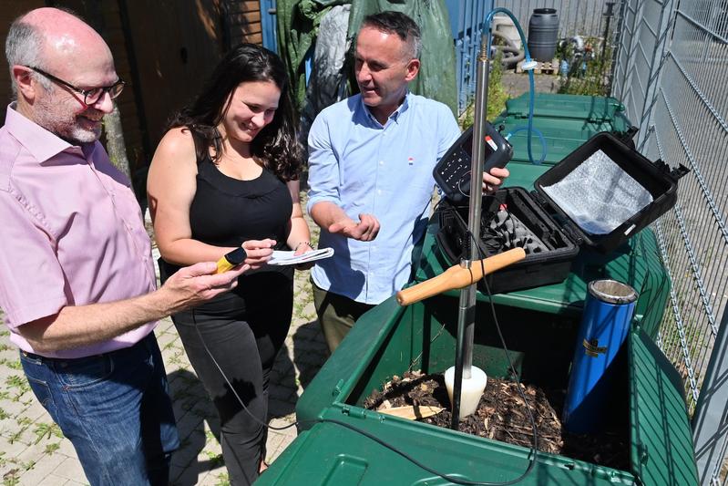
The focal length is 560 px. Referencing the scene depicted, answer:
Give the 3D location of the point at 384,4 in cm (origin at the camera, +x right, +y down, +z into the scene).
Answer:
(18, -218, 515)

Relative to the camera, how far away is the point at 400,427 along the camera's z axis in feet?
4.90

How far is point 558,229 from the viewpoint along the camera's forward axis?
2139 millimetres

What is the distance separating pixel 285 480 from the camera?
1.33 metres

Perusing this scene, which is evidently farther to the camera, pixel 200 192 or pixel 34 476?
pixel 34 476

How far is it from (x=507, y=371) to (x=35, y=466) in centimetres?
262

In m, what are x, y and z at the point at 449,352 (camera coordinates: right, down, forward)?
(0.33, 0.42, 2.17)

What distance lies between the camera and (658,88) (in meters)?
3.93

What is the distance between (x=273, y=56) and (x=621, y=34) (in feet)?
25.2

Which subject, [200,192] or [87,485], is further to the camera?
[87,485]

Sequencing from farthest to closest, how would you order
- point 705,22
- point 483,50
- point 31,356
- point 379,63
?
1. point 705,22
2. point 379,63
3. point 31,356
4. point 483,50

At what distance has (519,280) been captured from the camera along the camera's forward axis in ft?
6.71

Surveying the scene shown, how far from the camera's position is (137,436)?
6.64ft

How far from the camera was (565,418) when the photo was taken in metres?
1.87

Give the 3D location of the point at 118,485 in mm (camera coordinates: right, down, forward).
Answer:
(-879, 869, 2020)

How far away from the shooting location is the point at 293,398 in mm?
3537

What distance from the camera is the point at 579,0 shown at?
13680 millimetres

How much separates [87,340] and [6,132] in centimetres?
65

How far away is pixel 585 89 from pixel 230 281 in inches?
367

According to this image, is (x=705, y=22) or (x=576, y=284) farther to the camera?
(x=705, y=22)

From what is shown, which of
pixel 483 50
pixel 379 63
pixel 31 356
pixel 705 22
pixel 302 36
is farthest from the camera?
pixel 302 36

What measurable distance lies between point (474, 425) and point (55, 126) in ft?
5.25

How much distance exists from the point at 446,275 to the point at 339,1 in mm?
4935
